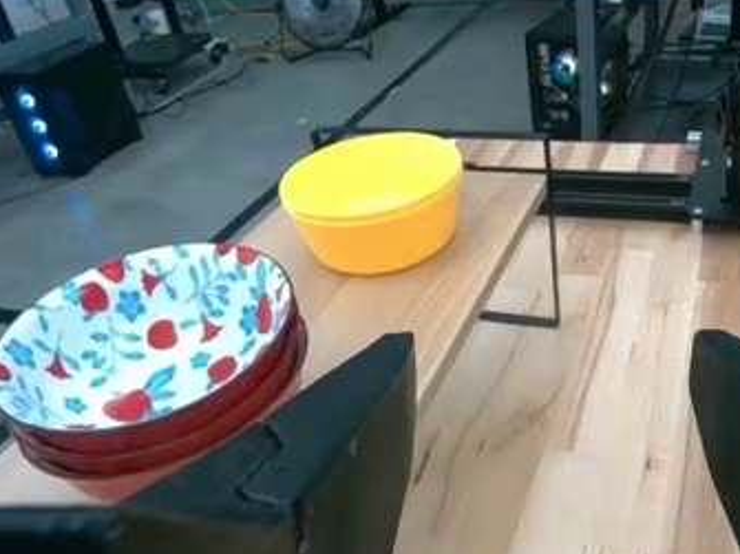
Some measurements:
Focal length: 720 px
Order the spot at 548,246 and the spot at 438,475 by distance to the camera: which is closest? That would be the spot at 438,475.
closest to cam between the spot at 643,318 and the spot at 76,32? Looks like the spot at 643,318.
What is the distance between the camera and the spot at 451,34 in centimeters? It's about 421.3 cm away.
Find the depth of the spot at 624,7. [centimeters] 274.4 cm from the camera.
What's the as-the-crow-flies distance from the spot at 438,475 to the spot at 624,7 in centimeters? Close to 273.8 cm.
distance from camera to the spot at 347,517 in centimeters? 7.4 cm or so.
